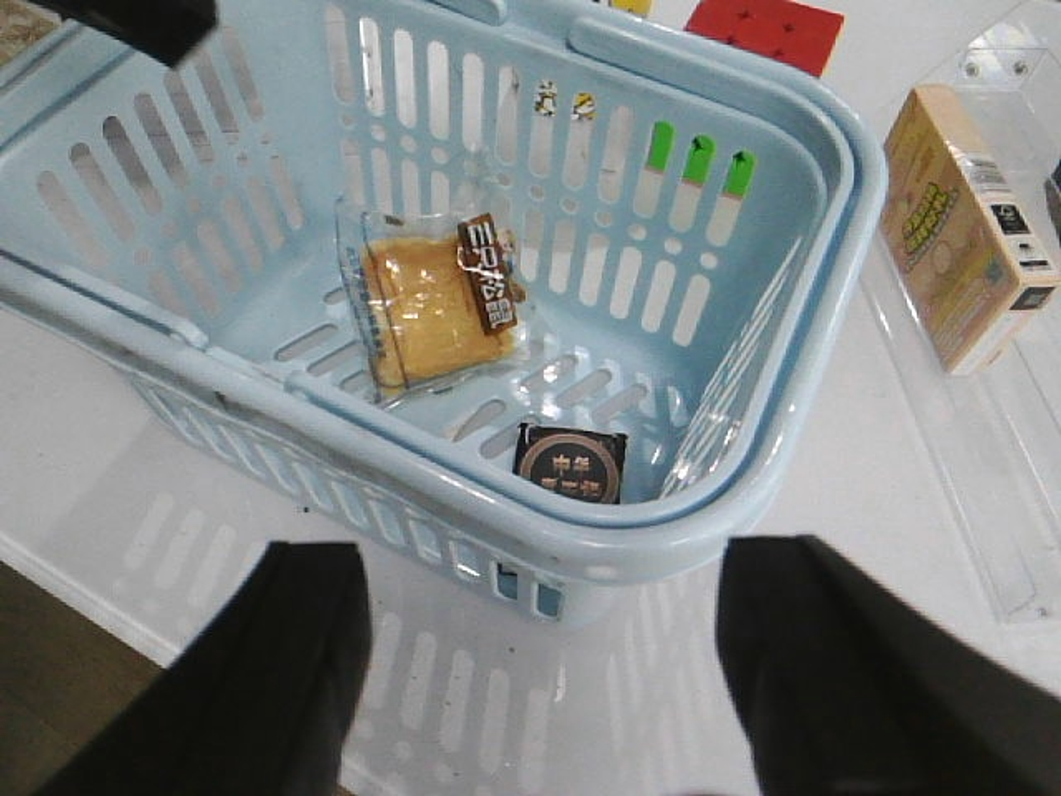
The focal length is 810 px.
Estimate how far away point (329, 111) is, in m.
0.44
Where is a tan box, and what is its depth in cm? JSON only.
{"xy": [978, 272], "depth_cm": 43.8}
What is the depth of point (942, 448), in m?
0.46
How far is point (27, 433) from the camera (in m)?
0.43
